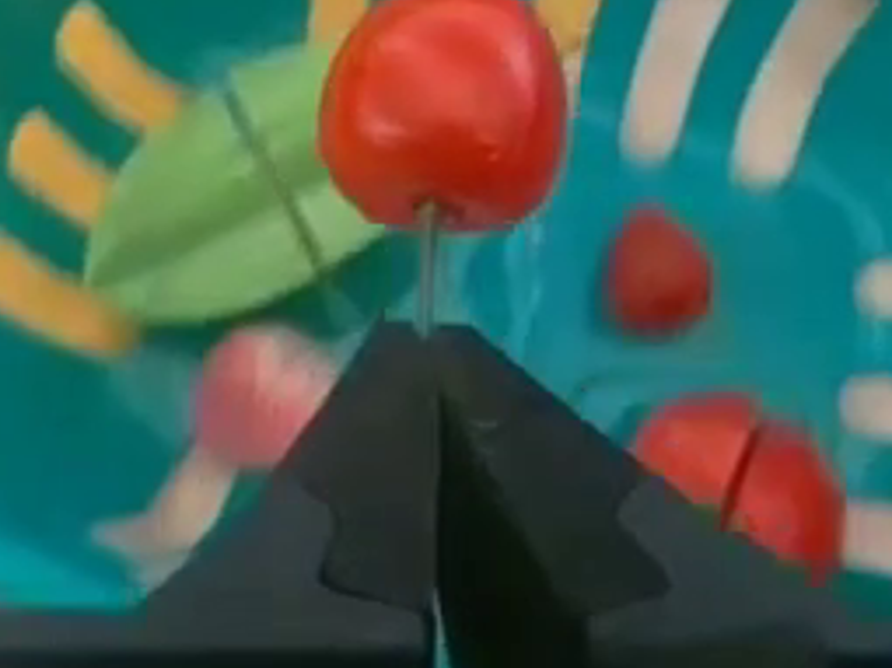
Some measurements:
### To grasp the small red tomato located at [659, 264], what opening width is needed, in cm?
2.3 centimetres

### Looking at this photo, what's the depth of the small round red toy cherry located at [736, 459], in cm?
20.6 centimetres

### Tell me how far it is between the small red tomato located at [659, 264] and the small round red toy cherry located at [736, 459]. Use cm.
5.0 centimetres

